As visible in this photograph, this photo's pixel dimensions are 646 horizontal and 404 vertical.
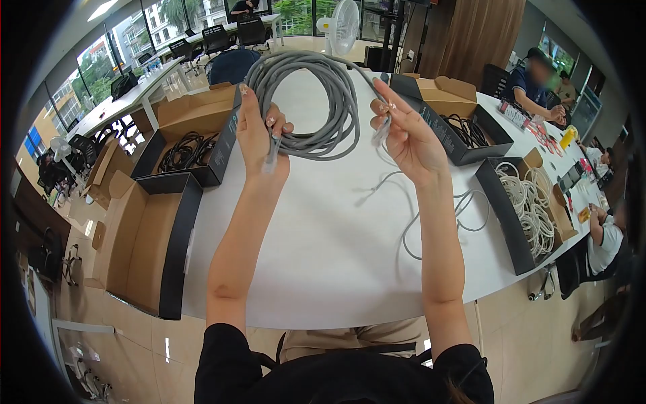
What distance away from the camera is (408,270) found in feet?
1.238

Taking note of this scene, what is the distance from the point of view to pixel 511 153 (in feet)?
1.901

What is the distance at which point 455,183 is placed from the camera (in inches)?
19.18

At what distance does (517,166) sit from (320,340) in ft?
2.573

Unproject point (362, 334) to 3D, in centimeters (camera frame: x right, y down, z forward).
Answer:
(9.9, 36.8, 47.7)

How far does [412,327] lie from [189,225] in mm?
609

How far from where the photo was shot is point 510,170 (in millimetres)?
491

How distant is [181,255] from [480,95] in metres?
1.466

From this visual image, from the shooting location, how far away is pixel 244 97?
0.184 m

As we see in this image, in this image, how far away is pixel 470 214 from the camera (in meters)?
0.438

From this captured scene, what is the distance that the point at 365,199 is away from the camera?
461 mm

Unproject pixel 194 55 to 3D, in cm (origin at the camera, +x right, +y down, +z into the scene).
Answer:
(-260.2, -284.7, 265.8)

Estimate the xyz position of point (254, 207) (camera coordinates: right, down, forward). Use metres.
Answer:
(-0.087, 0.008, 0.237)

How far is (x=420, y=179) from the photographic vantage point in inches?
8.98

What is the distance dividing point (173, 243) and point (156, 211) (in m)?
0.185

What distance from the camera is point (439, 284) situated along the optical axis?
0.880 ft
